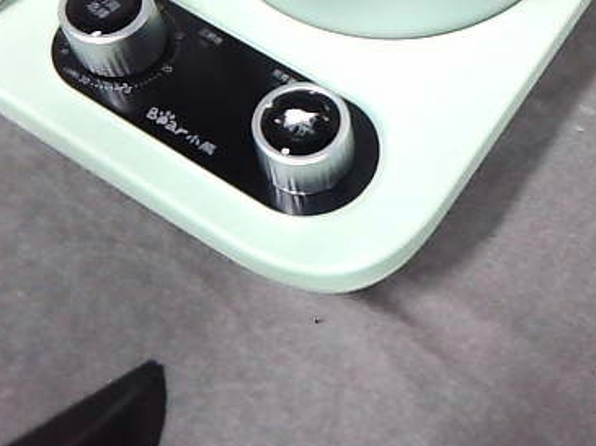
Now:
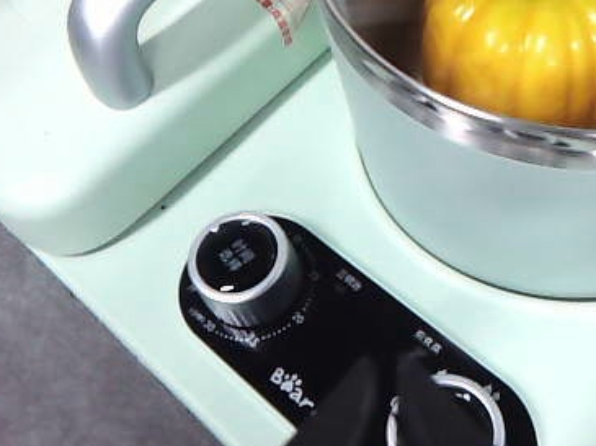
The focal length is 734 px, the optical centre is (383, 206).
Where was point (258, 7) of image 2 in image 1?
out of view
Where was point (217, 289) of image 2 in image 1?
[89, 34]
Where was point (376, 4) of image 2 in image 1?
out of view
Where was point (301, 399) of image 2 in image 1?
[176, 129]
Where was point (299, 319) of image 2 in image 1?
[168, 69]
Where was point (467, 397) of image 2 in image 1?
[318, 97]
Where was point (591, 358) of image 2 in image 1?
[420, 78]
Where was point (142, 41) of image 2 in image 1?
out of view
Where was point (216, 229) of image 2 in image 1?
out of view
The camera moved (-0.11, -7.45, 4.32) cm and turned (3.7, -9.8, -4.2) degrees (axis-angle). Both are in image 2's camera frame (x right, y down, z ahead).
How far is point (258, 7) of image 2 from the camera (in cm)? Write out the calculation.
Same point in image 1: out of view, so can't triangulate
Depth by eye ≈ 27.2 cm
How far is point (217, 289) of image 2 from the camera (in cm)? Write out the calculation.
Same point in image 1: (89, 34)
Lens distortion: small
Without the rotation = (89, 34) rotated by (-3.7, 9.8, 4.2) degrees = (240, 75)
Disparity in y = 75 − 289 = -214 px
Pixels from centre = 75 − 206 = -131 px
Depth = (focal length × move down − pixels from centre × move ahead) / disparity = (734 × (-7.45) − (-131) × 4.32) / (-214) = (-5468.3 − (-565.92)) / (-214) = -4902.38 / (-214) = 22.9 cm
